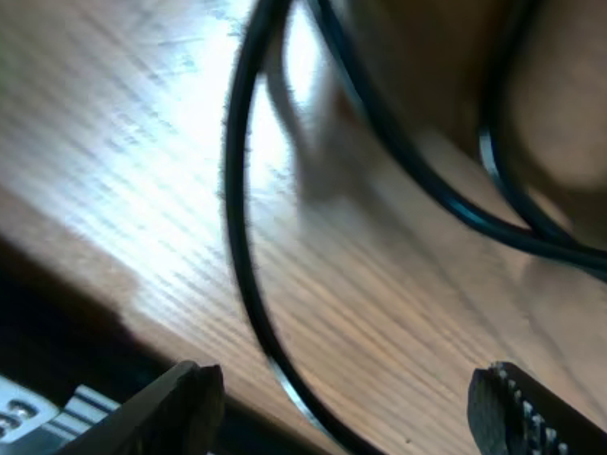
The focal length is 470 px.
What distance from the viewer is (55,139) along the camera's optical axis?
11.4 cm

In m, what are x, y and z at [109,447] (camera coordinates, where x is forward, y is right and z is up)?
(0.066, -0.026, -0.030)

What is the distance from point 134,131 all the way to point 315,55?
0.151ft

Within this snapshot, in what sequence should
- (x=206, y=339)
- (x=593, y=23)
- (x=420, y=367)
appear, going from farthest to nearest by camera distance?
1. (x=206, y=339)
2. (x=420, y=367)
3. (x=593, y=23)

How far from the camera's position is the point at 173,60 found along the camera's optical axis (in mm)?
91

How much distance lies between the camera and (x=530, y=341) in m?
0.120

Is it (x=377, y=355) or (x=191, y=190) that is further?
(x=377, y=355)

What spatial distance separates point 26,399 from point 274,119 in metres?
0.124

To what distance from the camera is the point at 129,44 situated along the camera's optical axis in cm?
9.1

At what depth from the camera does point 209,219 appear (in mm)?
120

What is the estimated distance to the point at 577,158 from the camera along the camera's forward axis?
0.081 metres

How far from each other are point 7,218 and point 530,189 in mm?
139

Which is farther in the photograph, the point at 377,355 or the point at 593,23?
the point at 377,355

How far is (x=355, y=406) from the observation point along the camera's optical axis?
0.561ft

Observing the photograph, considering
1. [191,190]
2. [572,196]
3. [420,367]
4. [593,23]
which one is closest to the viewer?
[593,23]

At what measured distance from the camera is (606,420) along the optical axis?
5.42 inches

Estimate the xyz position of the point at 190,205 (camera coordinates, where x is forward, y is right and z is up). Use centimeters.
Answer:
(11.8, -2.7, 0.6)

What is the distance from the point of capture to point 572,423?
0.215 ft

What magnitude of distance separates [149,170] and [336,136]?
4.7cm

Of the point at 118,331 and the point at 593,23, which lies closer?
the point at 593,23

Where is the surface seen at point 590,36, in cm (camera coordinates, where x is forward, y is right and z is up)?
(6.7, 4.4, 2.9)

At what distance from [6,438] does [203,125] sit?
0.453ft

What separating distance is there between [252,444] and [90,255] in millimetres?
103
